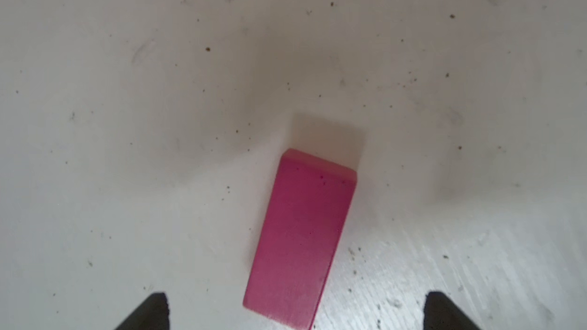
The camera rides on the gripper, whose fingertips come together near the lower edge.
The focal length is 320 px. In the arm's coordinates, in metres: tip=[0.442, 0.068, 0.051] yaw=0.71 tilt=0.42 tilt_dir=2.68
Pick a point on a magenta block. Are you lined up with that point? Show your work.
Magenta block: at (301, 240)
Where the gripper would land: (305, 271)
Offset right in the picture ≈ -0.002 m
Offset up in the picture ≈ 0.011 m
Picture right, in the arm's axes = (cos(yaw), sin(yaw)) = (cos(0.71), sin(0.71)) = (0.758, 0.652)
Picture up, in the arm's axes = (-sin(yaw), cos(yaw)) = (-0.652, 0.758)
Move = offset right * picture right + offset up * picture up = -0.002 * (0.758, 0.652) + 0.011 * (-0.652, 0.758) = (-0.009, 0.007) m
Target = tip + move = (0.442, 0.068) + (-0.009, 0.007) = (0.433, 0.075) m
Length of the move = sqrt((-0.009)^2 + 0.007^2) = 0.011 m
Lined up (within 0.02 m)? 0.011 < 0.02, so yes
